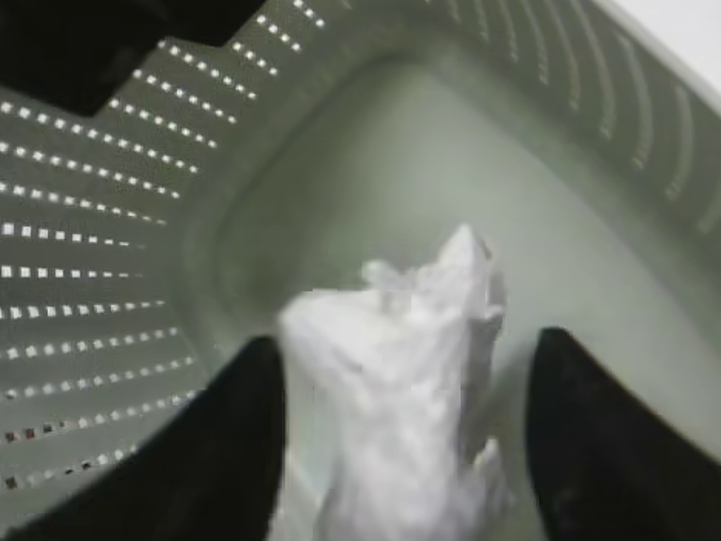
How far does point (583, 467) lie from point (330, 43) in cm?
20.7

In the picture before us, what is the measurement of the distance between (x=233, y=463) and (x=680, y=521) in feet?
0.17

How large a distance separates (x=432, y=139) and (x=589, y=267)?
72 mm

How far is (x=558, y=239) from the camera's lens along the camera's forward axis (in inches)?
10.04

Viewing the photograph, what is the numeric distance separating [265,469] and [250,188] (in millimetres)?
198

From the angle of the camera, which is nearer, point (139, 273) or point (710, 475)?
point (710, 475)

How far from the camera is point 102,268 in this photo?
27.8cm

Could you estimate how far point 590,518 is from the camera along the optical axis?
0.301 feet

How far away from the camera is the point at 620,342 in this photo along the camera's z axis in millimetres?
254

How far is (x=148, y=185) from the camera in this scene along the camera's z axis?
0.28 meters

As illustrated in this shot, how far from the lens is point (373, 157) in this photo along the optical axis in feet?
0.91

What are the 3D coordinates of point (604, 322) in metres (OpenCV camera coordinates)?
(0.083, 0.018, 0.254)

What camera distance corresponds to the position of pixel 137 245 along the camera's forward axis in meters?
0.29

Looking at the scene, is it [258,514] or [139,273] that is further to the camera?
[139,273]

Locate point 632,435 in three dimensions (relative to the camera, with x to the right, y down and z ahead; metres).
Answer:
(0.031, 0.019, 0.086)

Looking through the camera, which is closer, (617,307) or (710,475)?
(710,475)

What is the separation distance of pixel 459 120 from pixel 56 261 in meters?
0.15

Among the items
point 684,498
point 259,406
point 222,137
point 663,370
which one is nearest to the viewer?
point 684,498

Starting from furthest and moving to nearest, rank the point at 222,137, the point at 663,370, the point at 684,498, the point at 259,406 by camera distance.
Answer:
the point at 222,137 > the point at 663,370 > the point at 259,406 > the point at 684,498

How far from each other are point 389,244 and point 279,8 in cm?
9.0

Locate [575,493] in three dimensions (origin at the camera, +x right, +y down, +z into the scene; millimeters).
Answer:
(28, 29, 97)

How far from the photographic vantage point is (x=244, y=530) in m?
0.10

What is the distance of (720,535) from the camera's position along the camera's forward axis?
2.65 inches
